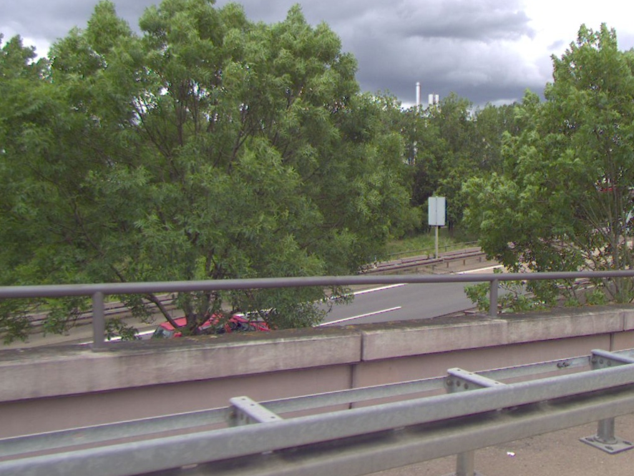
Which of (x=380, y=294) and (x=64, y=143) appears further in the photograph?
(x=380, y=294)

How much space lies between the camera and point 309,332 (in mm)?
9058

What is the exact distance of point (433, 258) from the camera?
32.6m

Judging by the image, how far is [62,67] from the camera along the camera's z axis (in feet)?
31.3

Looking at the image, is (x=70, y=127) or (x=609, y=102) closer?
(x=70, y=127)

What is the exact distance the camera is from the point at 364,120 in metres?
10.0

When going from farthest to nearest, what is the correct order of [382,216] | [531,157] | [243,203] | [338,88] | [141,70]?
[531,157]
[382,216]
[338,88]
[141,70]
[243,203]

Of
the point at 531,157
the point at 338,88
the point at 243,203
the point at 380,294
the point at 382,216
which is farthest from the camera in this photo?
the point at 380,294

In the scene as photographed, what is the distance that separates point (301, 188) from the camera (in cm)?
973

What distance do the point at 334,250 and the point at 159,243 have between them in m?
2.67

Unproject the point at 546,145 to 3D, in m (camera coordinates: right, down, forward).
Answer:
(5.00, -1.92, 13.17)

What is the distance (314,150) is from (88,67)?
4082 millimetres

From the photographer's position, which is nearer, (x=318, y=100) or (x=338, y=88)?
(x=318, y=100)

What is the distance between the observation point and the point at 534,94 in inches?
524

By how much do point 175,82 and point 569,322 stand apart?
757 cm

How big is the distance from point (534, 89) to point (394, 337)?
8.76 metres

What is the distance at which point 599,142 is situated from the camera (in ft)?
38.9

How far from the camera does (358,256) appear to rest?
38.3ft

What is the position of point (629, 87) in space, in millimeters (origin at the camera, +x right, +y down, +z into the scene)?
(6305, -2919, 12123)

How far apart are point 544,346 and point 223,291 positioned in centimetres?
432

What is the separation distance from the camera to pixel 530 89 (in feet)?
44.0

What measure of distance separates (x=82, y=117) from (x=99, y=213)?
169 cm

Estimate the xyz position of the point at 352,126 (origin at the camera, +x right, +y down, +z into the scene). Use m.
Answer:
(0.59, -1.79, 10.18)
